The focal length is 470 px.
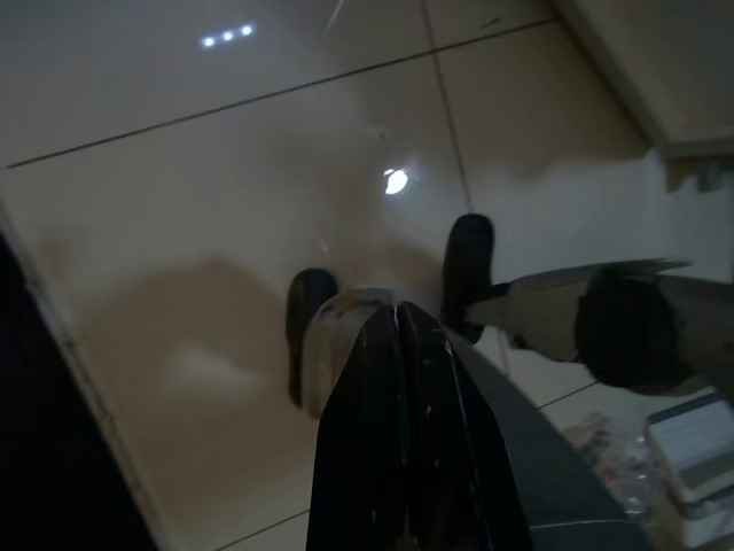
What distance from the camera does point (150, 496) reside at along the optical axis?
592mm

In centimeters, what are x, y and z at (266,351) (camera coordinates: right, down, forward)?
(-13.6, 10.0, 60.3)

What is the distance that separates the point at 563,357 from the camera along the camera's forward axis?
0.39 m

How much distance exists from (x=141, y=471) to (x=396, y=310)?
0.61 meters

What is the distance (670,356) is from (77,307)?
22.83 inches

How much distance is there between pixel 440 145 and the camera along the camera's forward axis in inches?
24.17

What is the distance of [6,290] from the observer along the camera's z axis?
0.51 meters

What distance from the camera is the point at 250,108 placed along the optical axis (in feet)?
1.81

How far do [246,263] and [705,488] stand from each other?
2.643 feet

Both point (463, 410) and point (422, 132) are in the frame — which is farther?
point (422, 132)

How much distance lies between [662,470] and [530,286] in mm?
507

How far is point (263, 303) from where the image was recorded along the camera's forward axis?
1.943 ft

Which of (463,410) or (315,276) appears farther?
(315,276)

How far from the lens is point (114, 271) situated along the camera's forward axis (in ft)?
1.77

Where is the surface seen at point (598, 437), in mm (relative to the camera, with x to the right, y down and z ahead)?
(341, 246, 701)

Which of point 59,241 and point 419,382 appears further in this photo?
point 59,241

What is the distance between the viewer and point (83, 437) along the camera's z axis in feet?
1.82

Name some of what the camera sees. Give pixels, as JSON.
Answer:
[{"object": "tiled floor", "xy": [231, 231]}]
